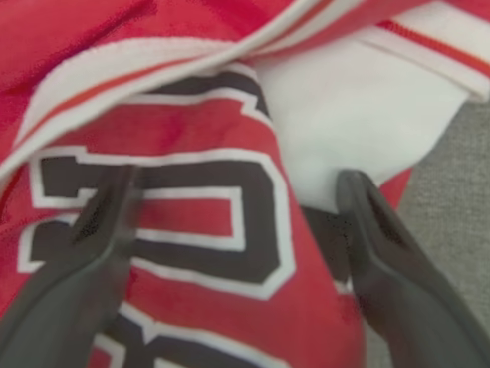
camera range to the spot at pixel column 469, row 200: 12 cm.
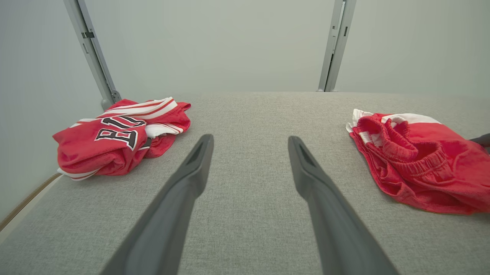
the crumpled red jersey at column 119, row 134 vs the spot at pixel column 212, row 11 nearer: The crumpled red jersey at column 119, row 134.
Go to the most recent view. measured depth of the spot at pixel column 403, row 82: 84 cm.
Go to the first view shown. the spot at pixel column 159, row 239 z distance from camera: 10 cm.
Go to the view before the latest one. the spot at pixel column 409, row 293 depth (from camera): 8 cm.
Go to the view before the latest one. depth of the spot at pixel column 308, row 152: 11 cm.
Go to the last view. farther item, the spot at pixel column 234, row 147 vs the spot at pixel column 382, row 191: The spot at pixel column 234, row 147.
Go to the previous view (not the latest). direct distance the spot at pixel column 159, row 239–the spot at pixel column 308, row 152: 4 cm.
